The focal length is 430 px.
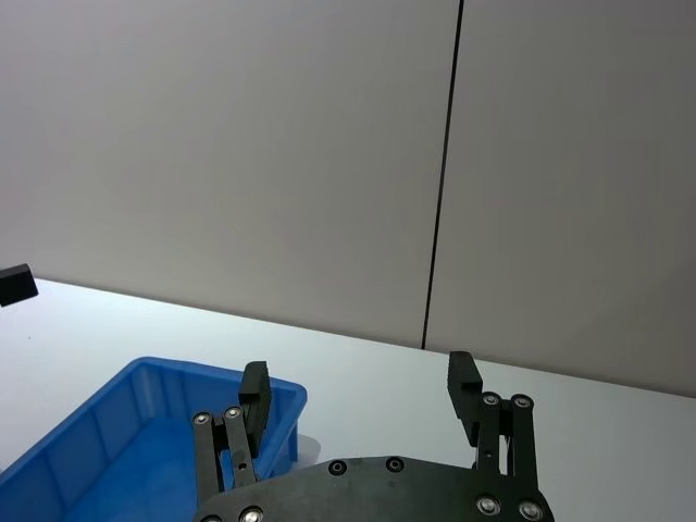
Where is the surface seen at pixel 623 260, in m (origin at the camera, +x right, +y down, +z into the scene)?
(0.297, -0.001, 0.456)

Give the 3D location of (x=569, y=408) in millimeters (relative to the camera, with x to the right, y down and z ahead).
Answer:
(244, 161, 466)

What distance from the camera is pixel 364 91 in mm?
473

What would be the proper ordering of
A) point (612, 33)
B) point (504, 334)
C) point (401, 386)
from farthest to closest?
point (504, 334) → point (401, 386) → point (612, 33)

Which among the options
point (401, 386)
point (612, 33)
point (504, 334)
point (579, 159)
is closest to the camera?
point (612, 33)

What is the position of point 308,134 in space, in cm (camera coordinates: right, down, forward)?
(-4.6, -15.2, 51.0)

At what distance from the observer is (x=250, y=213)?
57.4cm

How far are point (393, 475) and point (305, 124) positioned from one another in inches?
17.99

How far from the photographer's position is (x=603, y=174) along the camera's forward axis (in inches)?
17.00

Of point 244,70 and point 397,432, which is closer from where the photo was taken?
point 397,432

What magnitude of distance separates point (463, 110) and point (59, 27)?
20.84 inches

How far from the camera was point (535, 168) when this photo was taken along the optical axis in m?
0.449

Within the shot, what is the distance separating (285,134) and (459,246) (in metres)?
0.248

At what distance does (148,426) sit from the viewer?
42.1 centimetres

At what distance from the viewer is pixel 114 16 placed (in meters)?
0.527

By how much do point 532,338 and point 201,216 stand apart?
1.523 feet

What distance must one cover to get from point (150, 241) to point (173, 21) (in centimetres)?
30.4

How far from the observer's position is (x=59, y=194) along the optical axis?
65.7cm

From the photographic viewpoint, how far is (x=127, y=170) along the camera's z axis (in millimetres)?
607

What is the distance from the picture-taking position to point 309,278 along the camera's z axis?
1.917 feet

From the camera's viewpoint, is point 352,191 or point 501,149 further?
point 352,191

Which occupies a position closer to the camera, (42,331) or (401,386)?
(401,386)

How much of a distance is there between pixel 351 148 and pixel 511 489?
17.32 inches
